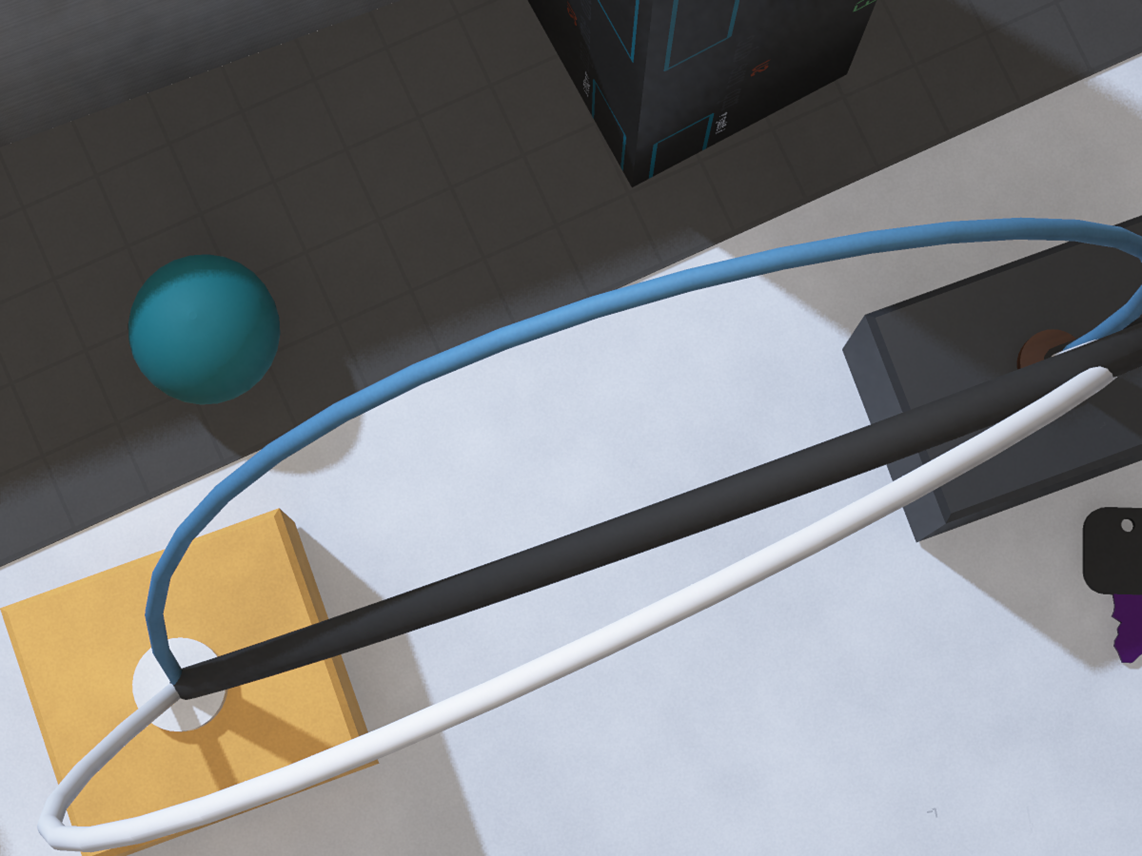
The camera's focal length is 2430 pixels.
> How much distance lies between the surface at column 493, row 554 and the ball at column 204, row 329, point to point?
10.7cm.
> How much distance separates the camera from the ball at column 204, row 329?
67.2cm.
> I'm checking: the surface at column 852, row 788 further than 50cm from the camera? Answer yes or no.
Yes.
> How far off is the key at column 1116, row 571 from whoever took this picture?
70.3cm.
